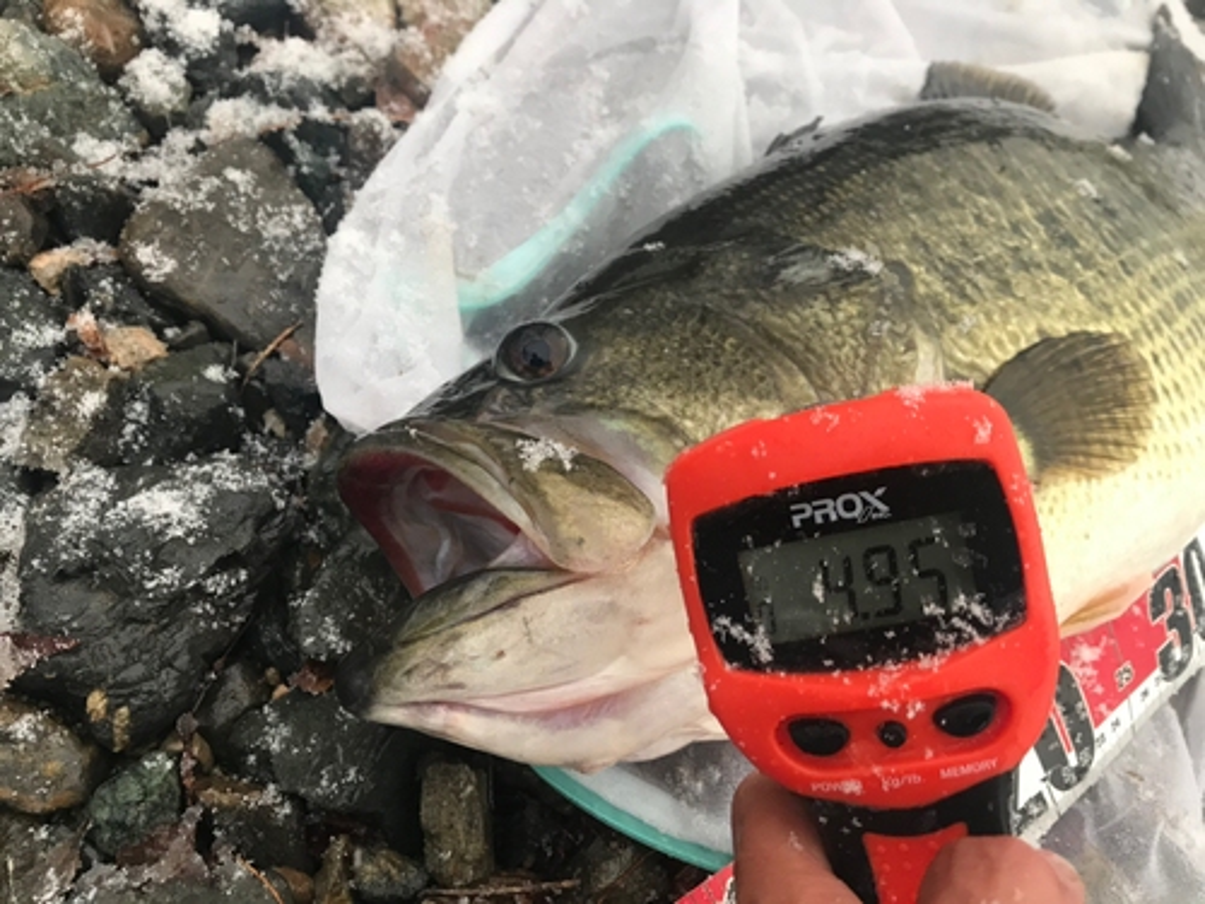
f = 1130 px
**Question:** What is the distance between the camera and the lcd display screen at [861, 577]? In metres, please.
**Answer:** It's 0.173 m away.

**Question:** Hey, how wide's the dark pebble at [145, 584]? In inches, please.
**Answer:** Close to 2.2 in.

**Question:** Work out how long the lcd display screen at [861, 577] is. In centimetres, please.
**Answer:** About 3.5 cm, I think.

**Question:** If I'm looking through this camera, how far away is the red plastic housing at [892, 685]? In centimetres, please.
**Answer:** Maybe 16.9 cm.

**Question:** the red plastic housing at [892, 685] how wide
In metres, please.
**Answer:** Around 0.061 m, I'd say.

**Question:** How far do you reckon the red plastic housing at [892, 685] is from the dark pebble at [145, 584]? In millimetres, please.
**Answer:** About 176 mm.

